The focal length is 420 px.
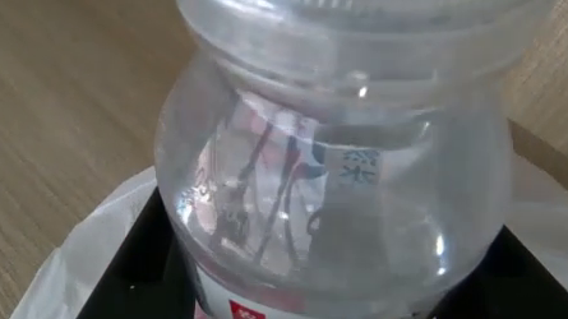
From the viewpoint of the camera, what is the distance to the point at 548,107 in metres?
0.269

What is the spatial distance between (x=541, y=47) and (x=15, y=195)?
0.995 ft

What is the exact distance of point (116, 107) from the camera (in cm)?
24.7

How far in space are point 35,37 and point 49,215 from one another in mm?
139

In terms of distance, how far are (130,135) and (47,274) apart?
87mm

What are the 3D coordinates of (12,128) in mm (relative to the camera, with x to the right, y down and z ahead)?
(-156, -18, 232)

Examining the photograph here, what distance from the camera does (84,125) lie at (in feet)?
0.780

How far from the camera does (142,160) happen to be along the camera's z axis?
0.229m

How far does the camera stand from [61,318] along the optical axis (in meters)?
0.178

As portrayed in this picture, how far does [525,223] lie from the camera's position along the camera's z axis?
0.792 ft

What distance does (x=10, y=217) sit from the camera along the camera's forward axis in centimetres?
20.2

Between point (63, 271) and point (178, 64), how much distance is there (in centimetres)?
14.6

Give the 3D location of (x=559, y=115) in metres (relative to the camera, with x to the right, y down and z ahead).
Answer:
(0.172, -0.027, 0.267)

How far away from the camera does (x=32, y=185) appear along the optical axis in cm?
21.3

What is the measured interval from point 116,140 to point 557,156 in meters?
0.280

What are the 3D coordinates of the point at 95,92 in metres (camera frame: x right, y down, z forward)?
(-0.117, -0.041, 0.253)

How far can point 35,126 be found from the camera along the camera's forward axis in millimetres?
234
